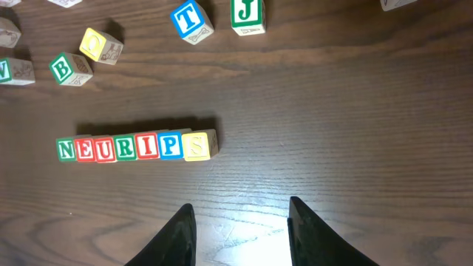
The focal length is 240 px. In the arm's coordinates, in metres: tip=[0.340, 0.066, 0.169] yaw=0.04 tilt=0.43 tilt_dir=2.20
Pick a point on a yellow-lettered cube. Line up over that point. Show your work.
Yellow-lettered cube: pixel (199, 140)
Spot straight below the gripper: (275, 151)
Offset right in the picture ≈ -0.077 m
Offset up in the picture ≈ 0.013 m
Picture right, in the arm's axes = (cos(yaw), sin(yaw)) = (cos(0.04), sin(0.04)) = (0.999, 0.040)
Picture up, in the arm's axes = (-sin(yaw), cos(yaw)) = (-0.040, 0.999)
Move = offset right × picture right + offset up × picture up = -0.077 × (0.999, 0.040) + 0.013 × (-0.040, 0.999) = (-0.077, 0.010) m
Goal = tip + move = (0.340, 0.066) + (-0.077, 0.010) = (0.263, 0.076) m
Length of the move = √((-0.077)² + 0.010²) = 0.078 m
Lined up already (within 0.02 m)? 0.078 ≥ 0.02, so no
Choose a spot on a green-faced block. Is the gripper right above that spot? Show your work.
Green-faced block: pixel (126, 148)
Spot straight below the gripper: (275, 151)
Offset right in the picture ≈ -0.171 m
Offset up in the picture ≈ 0.001 m
Picture right, in the arm's axes = (cos(yaw), sin(yaw)) = (cos(0.04), sin(0.04)) = (0.999, 0.040)
Picture up, in the arm's axes = (-sin(yaw), cos(yaw)) = (-0.040, 0.999)
Move = offset right × picture right + offset up × picture up = -0.171 × (0.999, 0.040) + 0.001 × (-0.040, 0.999) = (-0.171, -0.006) m
Goal = tip + move = (0.340, 0.066) + (-0.171, -0.006) = (0.169, 0.060) m
Length of the move = √((-0.171)² + (-0.006)²) = 0.171 m
Lined up (within 0.02 m)? 0.171 ≥ 0.02, so no
